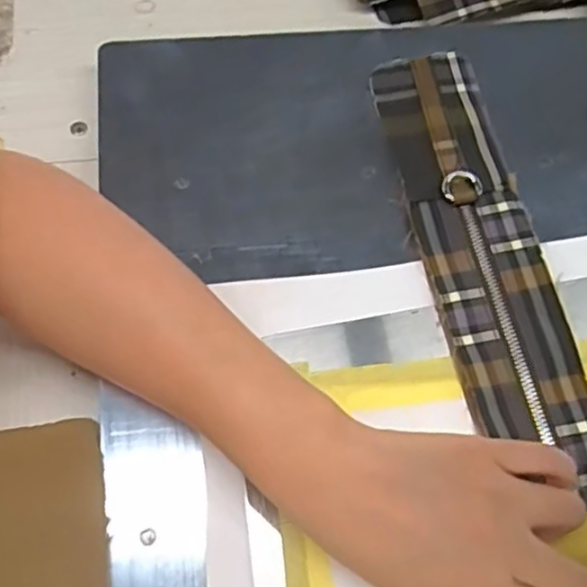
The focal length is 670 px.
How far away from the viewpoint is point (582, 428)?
37.5cm

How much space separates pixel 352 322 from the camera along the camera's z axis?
0.39m

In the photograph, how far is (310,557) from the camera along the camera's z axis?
33.6 centimetres

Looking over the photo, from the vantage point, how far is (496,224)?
1.370 feet

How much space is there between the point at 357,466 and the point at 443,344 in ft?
0.36

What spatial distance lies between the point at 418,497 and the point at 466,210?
0.624 ft

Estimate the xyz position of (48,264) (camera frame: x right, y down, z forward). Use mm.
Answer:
(-123, -15, 326)

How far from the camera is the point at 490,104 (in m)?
0.46

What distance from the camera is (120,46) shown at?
1.503 ft

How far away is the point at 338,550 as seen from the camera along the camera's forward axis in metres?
0.31

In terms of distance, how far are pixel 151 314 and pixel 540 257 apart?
234 mm

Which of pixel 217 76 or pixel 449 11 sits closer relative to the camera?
pixel 217 76

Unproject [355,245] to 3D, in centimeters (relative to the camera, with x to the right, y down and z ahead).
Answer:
(3.7, -3.0, 41.2)

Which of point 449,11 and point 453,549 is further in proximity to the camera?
point 449,11

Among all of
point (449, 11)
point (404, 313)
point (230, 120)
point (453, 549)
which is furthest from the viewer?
point (449, 11)

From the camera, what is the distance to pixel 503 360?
0.39 meters

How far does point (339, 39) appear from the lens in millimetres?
482

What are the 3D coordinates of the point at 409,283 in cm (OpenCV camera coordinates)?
(6.8, -0.6, 40.3)

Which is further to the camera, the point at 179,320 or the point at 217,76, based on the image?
the point at 217,76

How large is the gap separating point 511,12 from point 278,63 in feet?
0.62

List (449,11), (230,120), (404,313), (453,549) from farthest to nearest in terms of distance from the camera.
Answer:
1. (449,11)
2. (230,120)
3. (404,313)
4. (453,549)

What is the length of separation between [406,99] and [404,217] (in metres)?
0.09
